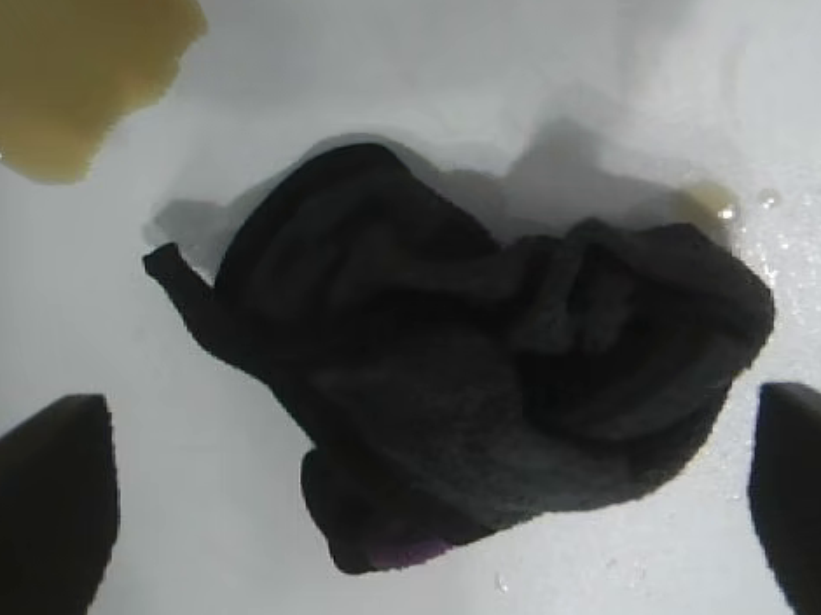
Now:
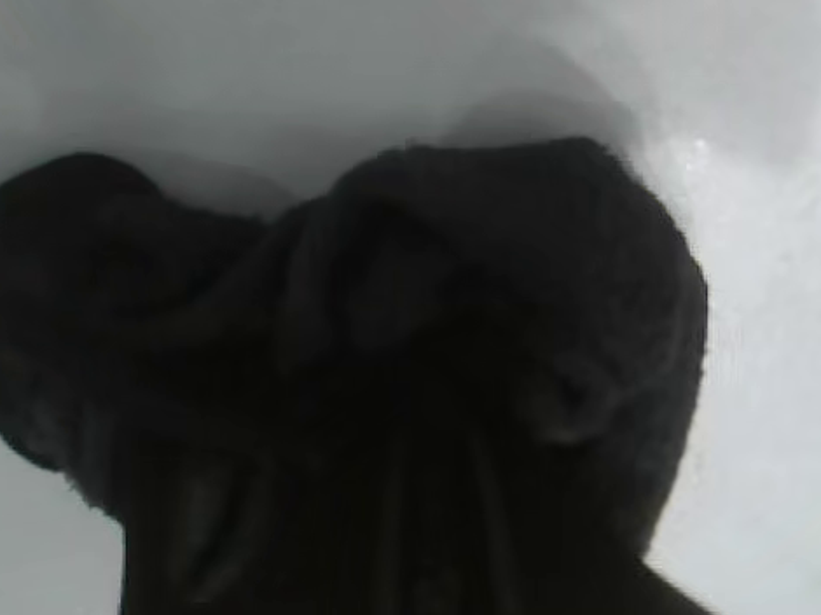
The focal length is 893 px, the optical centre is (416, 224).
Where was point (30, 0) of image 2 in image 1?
out of view
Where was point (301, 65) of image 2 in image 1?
[617, 2]
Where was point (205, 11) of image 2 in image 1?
out of view
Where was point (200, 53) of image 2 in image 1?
out of view
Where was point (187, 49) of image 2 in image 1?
out of view
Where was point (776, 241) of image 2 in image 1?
out of view
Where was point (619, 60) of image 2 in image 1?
out of view
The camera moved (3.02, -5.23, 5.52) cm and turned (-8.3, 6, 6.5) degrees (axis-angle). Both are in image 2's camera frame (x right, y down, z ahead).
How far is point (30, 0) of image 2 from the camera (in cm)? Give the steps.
Same point in image 1: out of view, so can't triangulate
Estimated depth ~ 11.5 cm
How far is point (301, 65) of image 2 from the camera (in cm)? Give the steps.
Same point in image 1: (617, 2)
Lens distortion: small
With the camera's turn undone = (617, 2) rotated by (8.3, -6, -6.5) degrees = (494, -153)
Disparity in y = -153 - 65 = -218 px
Pixels from centre = -153 - 224 = -377 px
Depth = (focal length * move down - pixels from centre * move ahead) / disparity = (893 * (-5.23) - (-377) * 5.52) / (-218) = (-4670.39 - (-2081.04)) / (-218) = -2589.35 / (-218) = 11.9 cm
